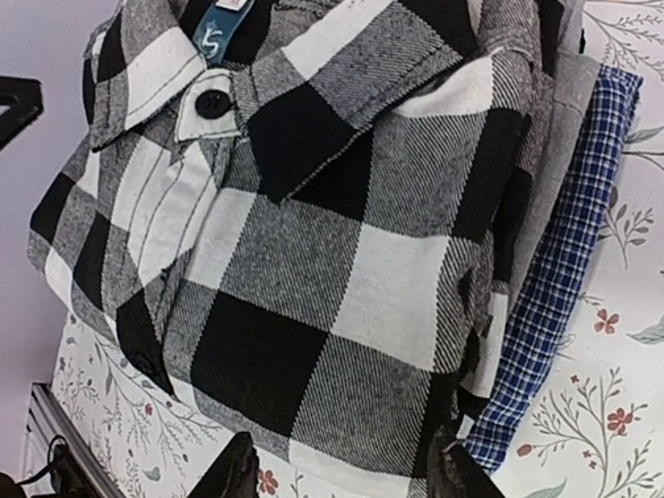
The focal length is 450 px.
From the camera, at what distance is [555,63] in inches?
5.53

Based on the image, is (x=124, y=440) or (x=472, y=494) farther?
(x=124, y=440)

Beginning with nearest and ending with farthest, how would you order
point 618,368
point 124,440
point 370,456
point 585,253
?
point 370,456 < point 585,253 < point 618,368 < point 124,440

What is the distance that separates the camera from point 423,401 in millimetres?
110

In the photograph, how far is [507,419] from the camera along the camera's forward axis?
172 millimetres

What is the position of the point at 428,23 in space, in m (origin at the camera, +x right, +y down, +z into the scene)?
(0.029, -0.066, 0.118)

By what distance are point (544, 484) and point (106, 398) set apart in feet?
1.310

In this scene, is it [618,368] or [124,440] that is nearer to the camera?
[618,368]

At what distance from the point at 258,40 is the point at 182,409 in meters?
0.289

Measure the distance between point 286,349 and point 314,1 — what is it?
12.6 centimetres

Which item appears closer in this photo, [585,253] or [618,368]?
[585,253]

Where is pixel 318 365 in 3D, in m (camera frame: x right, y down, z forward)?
(-0.004, 0.034, 0.129)

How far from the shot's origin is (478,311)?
12.4cm

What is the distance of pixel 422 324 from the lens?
113 millimetres

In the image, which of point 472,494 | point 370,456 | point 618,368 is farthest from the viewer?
point 618,368

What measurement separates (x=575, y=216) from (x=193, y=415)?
0.302m

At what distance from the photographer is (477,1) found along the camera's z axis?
0.419 feet

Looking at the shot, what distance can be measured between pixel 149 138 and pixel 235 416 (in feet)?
0.344

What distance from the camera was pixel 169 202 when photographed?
147 mm

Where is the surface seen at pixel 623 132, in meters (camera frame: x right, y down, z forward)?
(0.118, -0.045, 0.150)

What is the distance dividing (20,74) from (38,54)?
3.2cm

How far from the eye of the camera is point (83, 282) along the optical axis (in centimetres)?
17.0

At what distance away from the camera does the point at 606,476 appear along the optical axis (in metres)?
0.172
